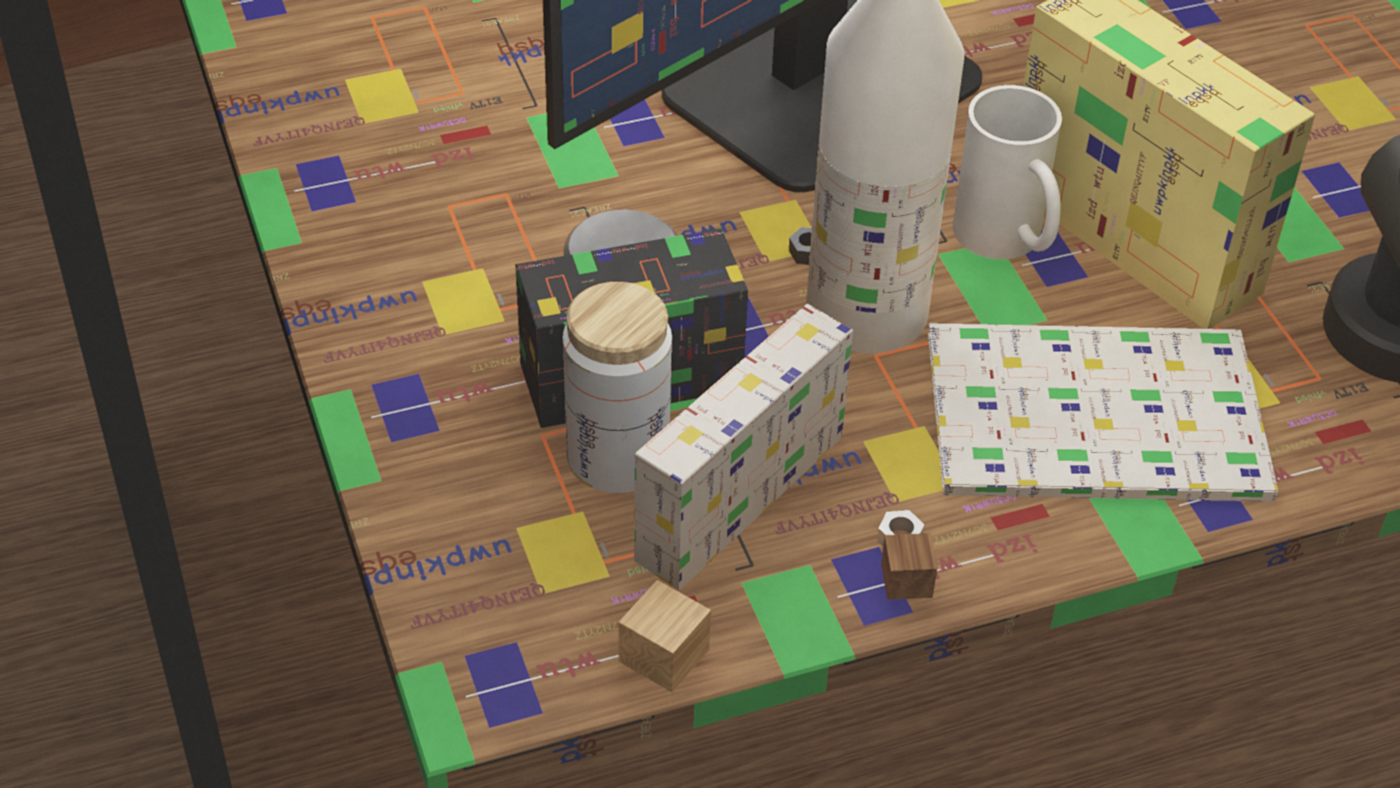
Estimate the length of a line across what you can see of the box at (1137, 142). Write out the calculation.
True span: about 21.5 cm
Edges: (1026, 71), (1280, 234)
Span in the image = sqrt((1280 - 1026)^2 + (234 - 71)^2) = 302 px
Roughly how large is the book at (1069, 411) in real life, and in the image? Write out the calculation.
True span: about 22.2 cm
Edges: (935, 409), (1260, 415)
Span in the image = sqrt((1260 - 935)^2 + (415 - 409)^2) = 325 px
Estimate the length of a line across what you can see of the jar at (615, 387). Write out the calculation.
True span: about 6.6 cm
Edges: (565, 387), (670, 387)
Span in the image = 670 - 565 = 105 px
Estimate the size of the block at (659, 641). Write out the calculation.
True span: about 5.5 cm
Edges: (641, 674), (686, 596)
Span in the image = sqrt((686 - 641)^2 + (674 - 596)^2) = 90 px
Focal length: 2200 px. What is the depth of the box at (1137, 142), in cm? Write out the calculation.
Depth = focal length * true span / span in the image = 2200 * 21.5 / 302 = 156.6 cm
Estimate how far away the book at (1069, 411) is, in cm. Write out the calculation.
Depth = focal length * true span / span in the image = 2200 * 22.2 / 325 = 150.3 cm
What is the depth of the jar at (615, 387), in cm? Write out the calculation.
Depth = focal length * true span / span in the image = 2200 * 6.6 / 105 = 138.3 cm
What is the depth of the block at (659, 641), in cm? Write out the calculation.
Depth = focal length * true span / span in the image = 2200 * 5.5 / 90 = 134.4 cm
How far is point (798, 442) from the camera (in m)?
1.43
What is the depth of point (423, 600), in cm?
138.8
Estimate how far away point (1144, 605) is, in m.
2.46
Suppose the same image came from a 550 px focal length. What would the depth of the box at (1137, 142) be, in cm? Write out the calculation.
Depth = focal length * true span / span in the image = 550 * 21.5 / 302 = 39.2 cm
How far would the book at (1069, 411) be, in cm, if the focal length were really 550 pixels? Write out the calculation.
Depth = focal length * true span / span in the image = 550 * 22.2 / 325 = 37.6 cm
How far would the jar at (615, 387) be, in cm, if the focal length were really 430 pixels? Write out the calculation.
Depth = focal length * true span / span in the image = 430 * 6.6 / 105 = 27.0 cm
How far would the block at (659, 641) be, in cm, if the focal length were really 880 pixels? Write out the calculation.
Depth = focal length * true span / span in the image = 880 * 5.5 / 90 = 53.8 cm
